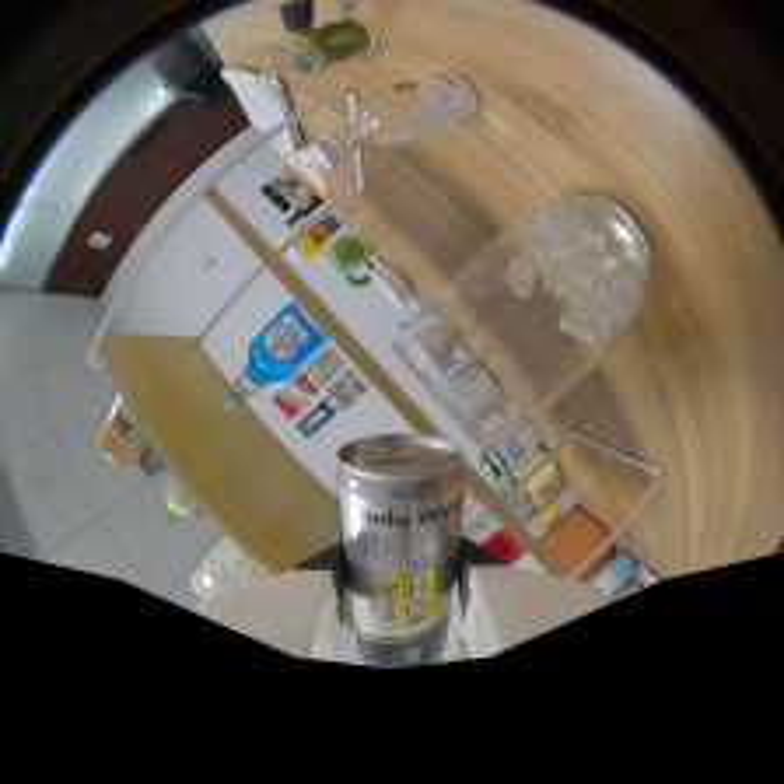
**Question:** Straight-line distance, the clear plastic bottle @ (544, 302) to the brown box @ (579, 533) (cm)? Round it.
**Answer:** Roughly 77 centimeters.

